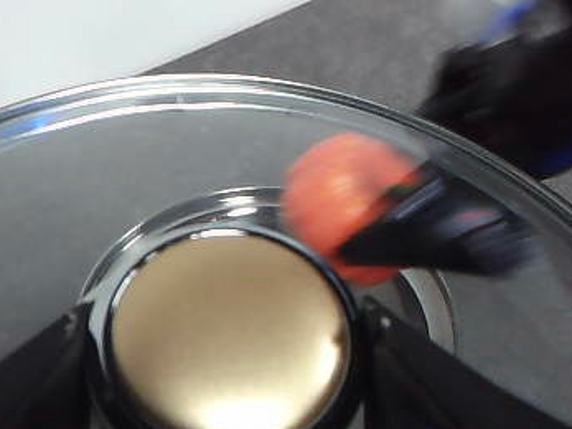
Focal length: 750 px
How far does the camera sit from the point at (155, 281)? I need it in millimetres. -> ~116 millimetres
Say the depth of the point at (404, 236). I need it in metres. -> ~0.243 metres
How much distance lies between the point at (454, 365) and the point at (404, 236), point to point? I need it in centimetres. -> ~13.7 centimetres
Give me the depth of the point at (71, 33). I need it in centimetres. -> ~82.2 centimetres
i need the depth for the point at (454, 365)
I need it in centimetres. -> ~10.7 centimetres
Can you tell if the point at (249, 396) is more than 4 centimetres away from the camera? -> yep
